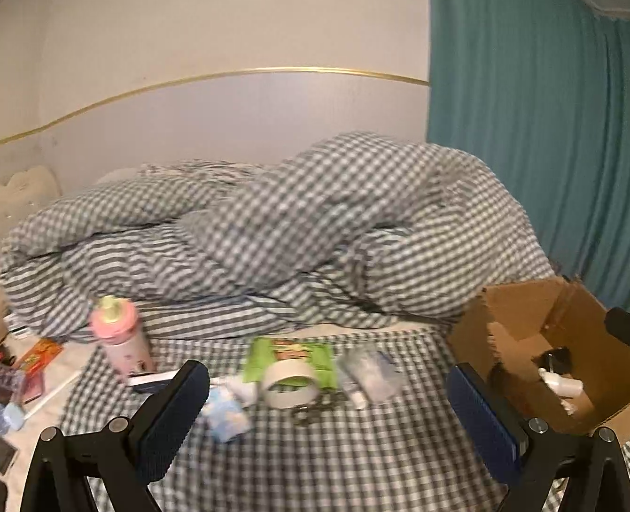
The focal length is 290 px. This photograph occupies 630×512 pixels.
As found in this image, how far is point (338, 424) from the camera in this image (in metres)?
0.355

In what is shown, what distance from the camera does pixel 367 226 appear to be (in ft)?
1.523

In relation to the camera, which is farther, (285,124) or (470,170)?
(285,124)

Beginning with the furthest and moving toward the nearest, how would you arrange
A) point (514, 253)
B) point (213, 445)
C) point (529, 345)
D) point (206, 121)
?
point (206, 121) > point (514, 253) > point (529, 345) > point (213, 445)

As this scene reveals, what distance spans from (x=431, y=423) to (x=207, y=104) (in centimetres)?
134.9

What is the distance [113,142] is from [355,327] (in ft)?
4.593

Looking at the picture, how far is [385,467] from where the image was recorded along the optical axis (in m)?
0.287

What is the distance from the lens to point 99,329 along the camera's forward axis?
1.110 feet

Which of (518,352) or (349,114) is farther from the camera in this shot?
(349,114)

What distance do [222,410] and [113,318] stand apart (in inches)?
8.54

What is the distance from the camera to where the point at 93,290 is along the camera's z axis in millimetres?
464

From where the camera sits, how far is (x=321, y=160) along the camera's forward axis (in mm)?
440

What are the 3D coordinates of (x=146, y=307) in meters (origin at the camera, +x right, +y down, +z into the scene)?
(-0.322, 0.092, 0.478)

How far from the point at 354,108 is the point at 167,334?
45.09 inches

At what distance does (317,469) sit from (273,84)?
1300 mm

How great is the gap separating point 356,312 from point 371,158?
28.2 centimetres

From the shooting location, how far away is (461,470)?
264 millimetres

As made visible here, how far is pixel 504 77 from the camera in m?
1.117

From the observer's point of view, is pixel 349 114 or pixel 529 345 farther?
pixel 349 114

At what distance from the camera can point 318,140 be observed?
48.06 inches

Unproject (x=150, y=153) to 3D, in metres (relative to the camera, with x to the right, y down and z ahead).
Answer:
(-0.777, -0.498, 1.155)

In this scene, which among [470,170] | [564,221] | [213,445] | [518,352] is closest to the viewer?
[518,352]

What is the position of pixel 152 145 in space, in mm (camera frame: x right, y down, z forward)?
(-759, -530, 1139)
